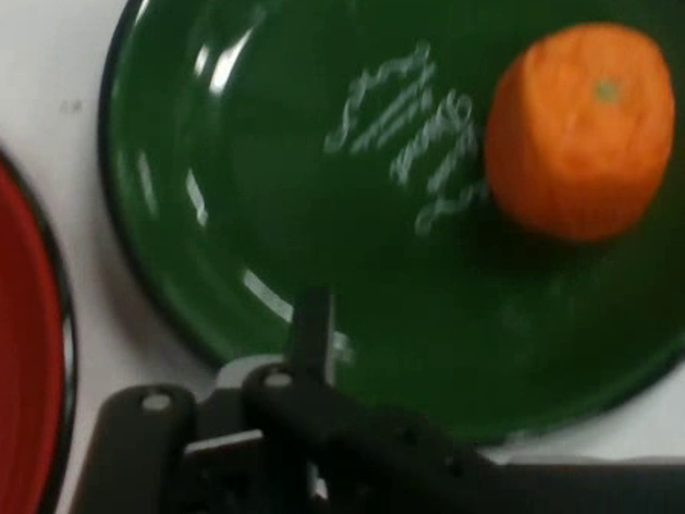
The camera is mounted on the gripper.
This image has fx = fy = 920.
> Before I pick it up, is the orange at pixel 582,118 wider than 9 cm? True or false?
false
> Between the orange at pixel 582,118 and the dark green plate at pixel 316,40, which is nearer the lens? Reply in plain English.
Between the dark green plate at pixel 316,40 and the orange at pixel 582,118, the one that comes first in depth is the orange.
